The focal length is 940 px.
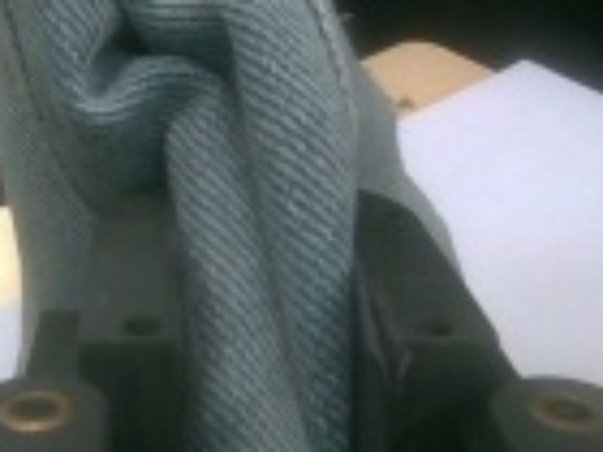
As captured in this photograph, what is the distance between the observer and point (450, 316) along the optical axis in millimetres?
80

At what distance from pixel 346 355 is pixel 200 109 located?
1.06 inches

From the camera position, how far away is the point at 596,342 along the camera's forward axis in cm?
50.9

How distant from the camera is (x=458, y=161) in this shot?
0.63m

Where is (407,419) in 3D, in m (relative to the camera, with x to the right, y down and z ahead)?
(0.008, 0.016, 0.078)

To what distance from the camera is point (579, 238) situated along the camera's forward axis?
0.58m

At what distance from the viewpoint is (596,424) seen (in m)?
0.07

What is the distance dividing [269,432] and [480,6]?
134.6 cm

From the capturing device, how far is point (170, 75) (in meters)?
0.09

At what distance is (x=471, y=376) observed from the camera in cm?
7.8

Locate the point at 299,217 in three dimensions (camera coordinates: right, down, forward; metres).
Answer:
(-0.001, -0.001, 0.086)

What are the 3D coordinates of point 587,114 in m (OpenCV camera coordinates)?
(0.199, -0.080, 0.699)

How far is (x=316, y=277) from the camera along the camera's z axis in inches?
3.37

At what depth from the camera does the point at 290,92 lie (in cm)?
8.6
